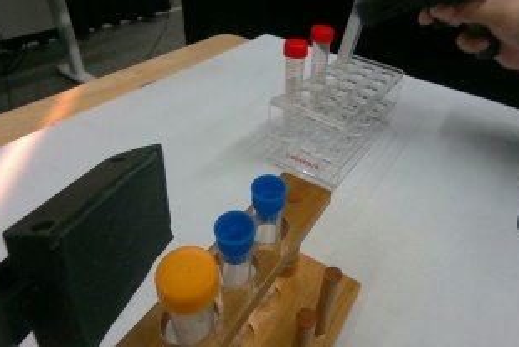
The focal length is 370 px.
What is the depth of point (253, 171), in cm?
36.2
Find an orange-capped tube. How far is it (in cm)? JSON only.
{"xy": [188, 282], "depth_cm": 12.1}
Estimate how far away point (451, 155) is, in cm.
41.9
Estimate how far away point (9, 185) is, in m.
0.314
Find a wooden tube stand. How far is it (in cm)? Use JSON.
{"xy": [267, 317], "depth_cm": 22.7}
